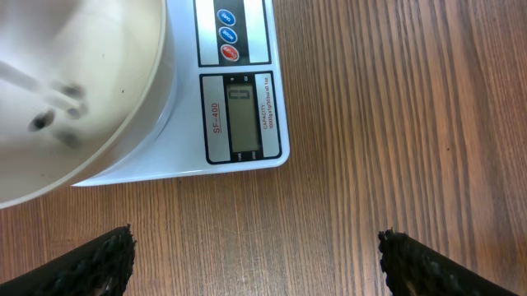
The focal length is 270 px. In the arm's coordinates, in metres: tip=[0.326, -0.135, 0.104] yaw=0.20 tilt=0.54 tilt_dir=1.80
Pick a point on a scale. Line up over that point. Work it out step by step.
Scale: pixel (222, 135)
Where the gripper would land: (265, 202)
Gap right in the image ≈ -0.032 m
Gap up in the image ≈ 0.051 m
Image right, in the arm's axes = (cos(yaw), sin(yaw)) = (cos(0.20), sin(0.20)) = (0.980, 0.199)
Image up, in the arm's axes = (-sin(yaw), cos(yaw)) = (-0.199, 0.980)
Move = gap right × image right + gap up × image up = -0.032 × (0.980, 0.199) + 0.051 × (-0.199, 0.980) = (-0.042, 0.044) m
Target = tip + move = (0.326, -0.135) + (-0.042, 0.044) = (0.284, -0.091) m
Length of the move = √((-0.042)² + 0.044²) = 0.061 m
Lined up before moving (within 0.02 m)? 0.061 ≥ 0.02, so no
